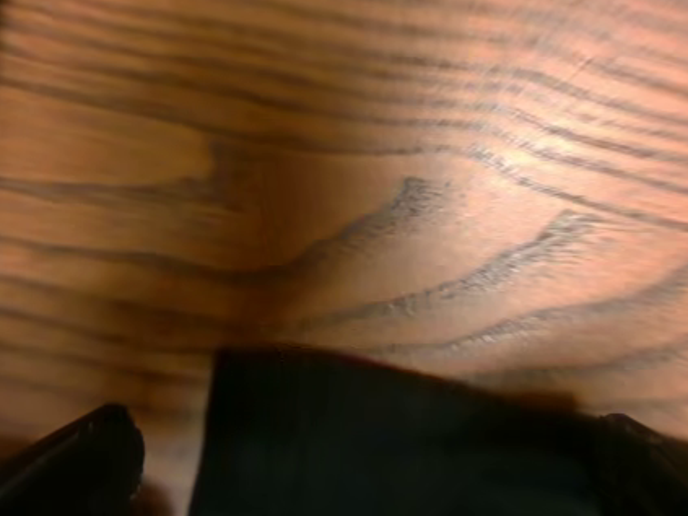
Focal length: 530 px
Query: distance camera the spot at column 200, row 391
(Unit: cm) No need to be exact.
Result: 11
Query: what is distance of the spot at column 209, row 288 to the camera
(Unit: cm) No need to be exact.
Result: 10
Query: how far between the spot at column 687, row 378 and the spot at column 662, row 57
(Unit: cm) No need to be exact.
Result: 6
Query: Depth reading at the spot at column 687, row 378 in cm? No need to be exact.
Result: 10
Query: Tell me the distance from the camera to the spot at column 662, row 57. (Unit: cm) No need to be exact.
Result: 9
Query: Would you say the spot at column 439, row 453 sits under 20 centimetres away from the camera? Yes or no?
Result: yes
